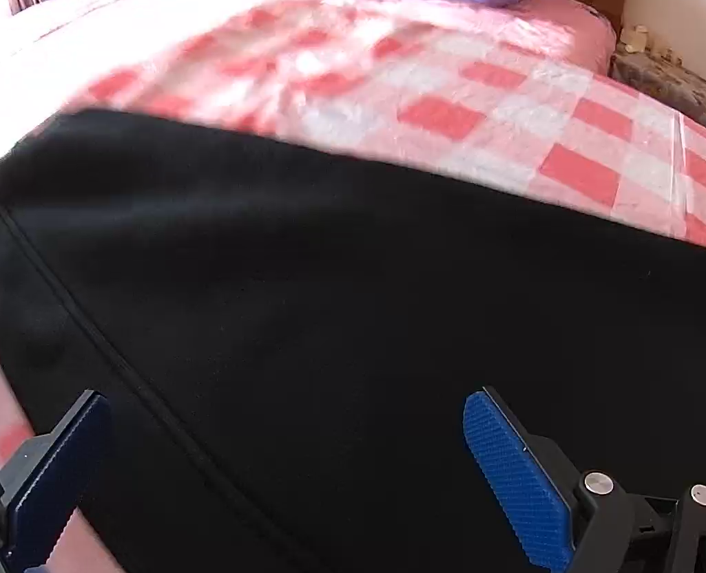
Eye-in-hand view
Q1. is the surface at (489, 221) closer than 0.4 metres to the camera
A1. yes

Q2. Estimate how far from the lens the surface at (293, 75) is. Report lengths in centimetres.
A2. 37.6 centimetres

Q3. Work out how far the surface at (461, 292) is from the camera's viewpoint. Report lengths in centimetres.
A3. 18.4 centimetres

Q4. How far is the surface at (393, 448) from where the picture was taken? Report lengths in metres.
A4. 0.147 metres

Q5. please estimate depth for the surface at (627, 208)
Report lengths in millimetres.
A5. 241 millimetres

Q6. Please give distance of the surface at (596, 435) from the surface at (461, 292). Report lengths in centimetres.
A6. 8.7 centimetres

